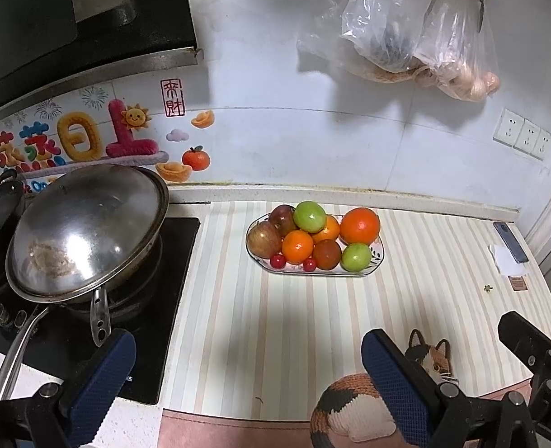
Give a pixel on a green fruit, and its distance along the optical axis in inches.
column 310, row 215, 19.3 inches
Distance between the lidded steel pan at column 87, row 232 and the spot at pixel column 177, row 200 please
Measure in inches. Leave out the unit.
13.0
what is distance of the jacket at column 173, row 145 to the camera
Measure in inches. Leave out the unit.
Not found.
is there a small orange here
(yes/no)
Yes.
